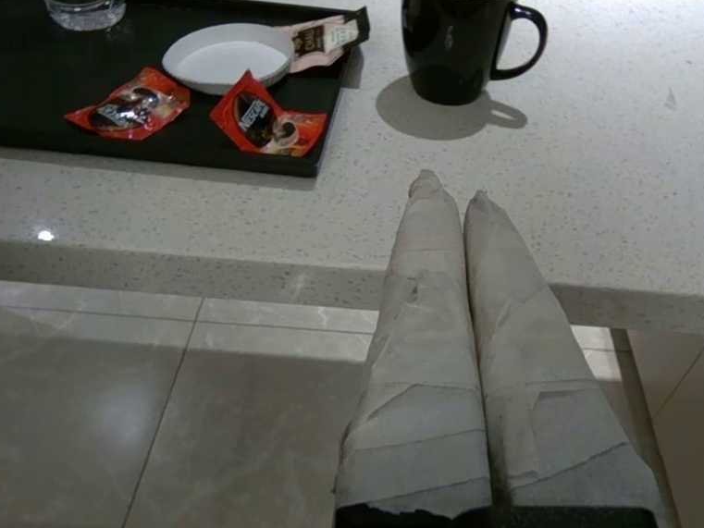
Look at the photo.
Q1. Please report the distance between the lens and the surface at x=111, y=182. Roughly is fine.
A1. 40 centimetres

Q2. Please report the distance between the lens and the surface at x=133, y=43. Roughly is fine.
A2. 53 centimetres

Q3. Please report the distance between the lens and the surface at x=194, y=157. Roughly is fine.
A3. 41 centimetres

